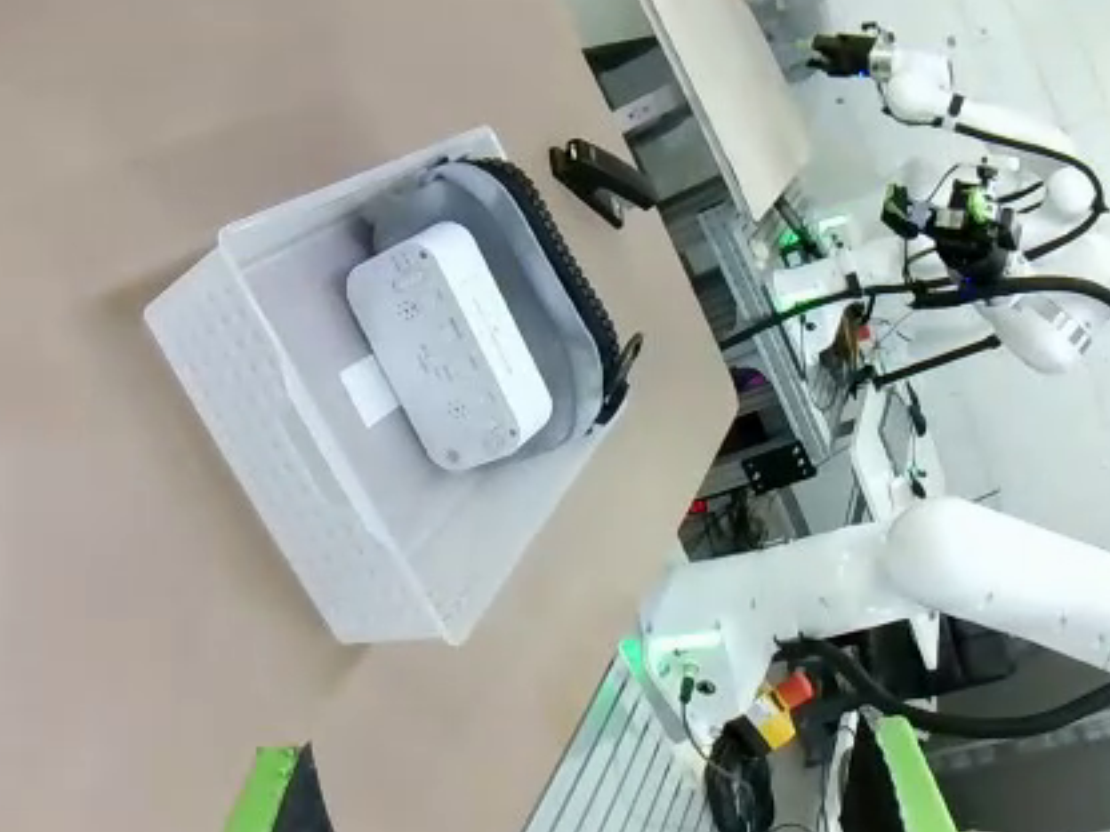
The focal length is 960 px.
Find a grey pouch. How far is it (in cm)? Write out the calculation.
Position in the image: (561, 321)
Opposite edges: (425, 172), (596, 423)
Apparent span = √((596 − 425)² + (423 − 172)²) = 304 px
Real span ≈ 18.4 cm
Distance from the camera = focal length × real span / apparent span = 960 × 18.4 / 304 = 58.1 cm
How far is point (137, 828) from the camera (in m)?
0.35
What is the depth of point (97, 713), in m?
0.35
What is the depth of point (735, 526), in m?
3.17
